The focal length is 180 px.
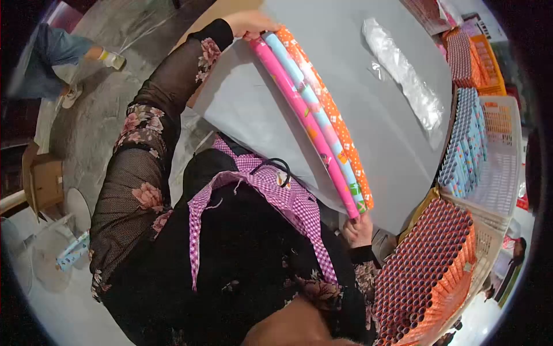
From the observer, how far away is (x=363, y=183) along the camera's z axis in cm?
35.7

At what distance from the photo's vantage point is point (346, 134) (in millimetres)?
340

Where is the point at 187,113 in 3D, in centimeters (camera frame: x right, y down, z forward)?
(-41.2, -29.3, 79.9)

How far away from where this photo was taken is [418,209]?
50.4 cm

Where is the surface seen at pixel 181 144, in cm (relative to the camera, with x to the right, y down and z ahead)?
(-44.0, -13.5, 81.6)

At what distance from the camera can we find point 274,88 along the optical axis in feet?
1.178

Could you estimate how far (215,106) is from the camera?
1.241 ft

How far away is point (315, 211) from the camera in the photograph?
0.288 meters

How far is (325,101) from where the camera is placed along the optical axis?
13.08 inches

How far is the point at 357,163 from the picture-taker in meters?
0.349

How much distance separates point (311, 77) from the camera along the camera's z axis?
325mm
